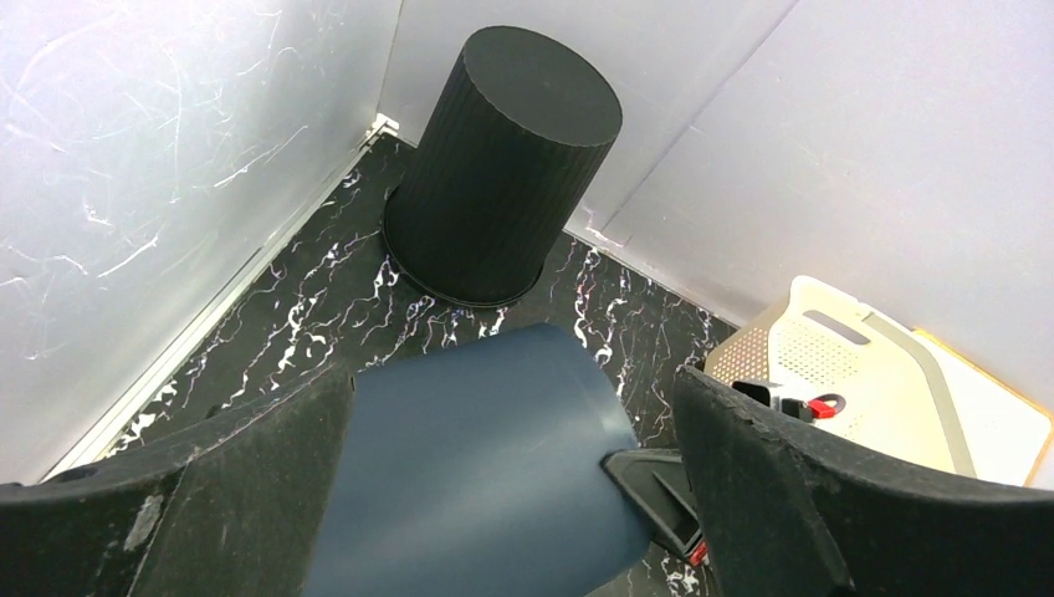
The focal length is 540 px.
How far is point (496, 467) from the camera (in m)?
0.330
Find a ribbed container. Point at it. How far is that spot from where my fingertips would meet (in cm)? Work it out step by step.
Where the fingertips would meet: pixel (510, 371), depth ≈ 14.9 cm
Ribbed container: pixel (521, 131), depth ≈ 50.3 cm
Ahead = object depth − fingertip depth = 50.3 − 14.9 = 35.4 cm
Right of the fingertips ≈ 0.6 cm
Down from the fingertips ≈ -18.0 cm
Total distance = √(ahead² + right² + down²) = √(35.4² + 0.6² + (-18.0)²) = 39.7 cm
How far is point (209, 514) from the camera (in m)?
0.081
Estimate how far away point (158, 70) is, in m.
0.350
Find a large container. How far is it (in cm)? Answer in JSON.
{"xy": [481, 510], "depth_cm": 31.9}
